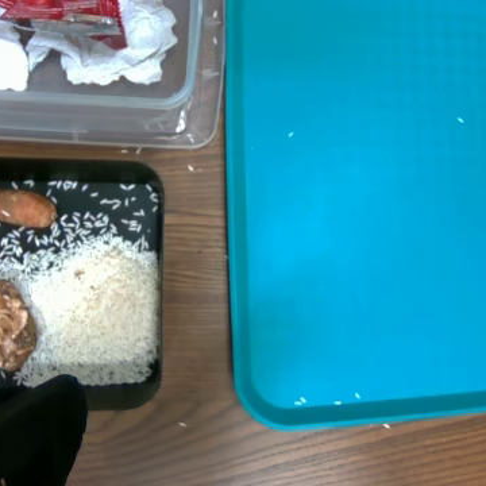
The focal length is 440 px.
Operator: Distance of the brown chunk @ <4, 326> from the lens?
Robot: 329 mm
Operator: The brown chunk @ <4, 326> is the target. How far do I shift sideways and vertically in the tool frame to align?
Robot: left 219 mm / down 128 mm
